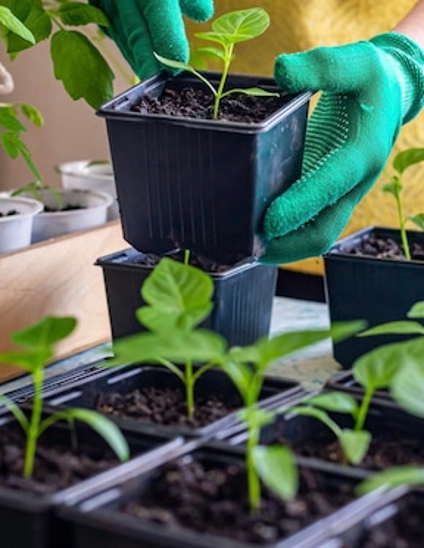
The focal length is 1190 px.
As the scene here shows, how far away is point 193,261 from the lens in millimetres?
1151

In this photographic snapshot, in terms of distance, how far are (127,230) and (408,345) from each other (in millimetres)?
311

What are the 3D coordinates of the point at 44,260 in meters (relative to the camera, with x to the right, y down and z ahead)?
(-0.17, -0.01, 1.24)

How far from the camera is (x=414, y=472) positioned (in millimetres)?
559

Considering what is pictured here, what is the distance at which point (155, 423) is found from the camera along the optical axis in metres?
0.79

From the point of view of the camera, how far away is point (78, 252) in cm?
128

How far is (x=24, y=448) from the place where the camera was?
0.74 meters

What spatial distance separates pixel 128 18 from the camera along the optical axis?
1.10m

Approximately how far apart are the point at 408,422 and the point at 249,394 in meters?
0.13

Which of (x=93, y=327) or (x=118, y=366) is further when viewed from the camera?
(x=93, y=327)

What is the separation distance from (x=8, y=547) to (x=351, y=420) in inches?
9.8

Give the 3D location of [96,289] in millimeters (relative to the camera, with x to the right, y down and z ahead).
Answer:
(-125, 17, 1298)

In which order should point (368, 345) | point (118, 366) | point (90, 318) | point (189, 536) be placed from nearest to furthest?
point (189, 536) → point (118, 366) → point (368, 345) → point (90, 318)

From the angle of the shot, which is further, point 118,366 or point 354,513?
point 118,366

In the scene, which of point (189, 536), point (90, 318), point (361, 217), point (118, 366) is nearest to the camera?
point (189, 536)

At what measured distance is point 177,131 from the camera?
2.84 feet

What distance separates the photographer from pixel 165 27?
3.41 ft

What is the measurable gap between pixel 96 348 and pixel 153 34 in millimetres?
362

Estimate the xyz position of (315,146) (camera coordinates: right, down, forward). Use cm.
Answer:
(9, -11, 103)

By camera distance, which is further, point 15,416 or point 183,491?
point 15,416

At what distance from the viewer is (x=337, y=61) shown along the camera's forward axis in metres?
0.93

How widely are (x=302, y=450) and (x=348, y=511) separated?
0.48 ft

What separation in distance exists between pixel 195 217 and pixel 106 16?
0.37m
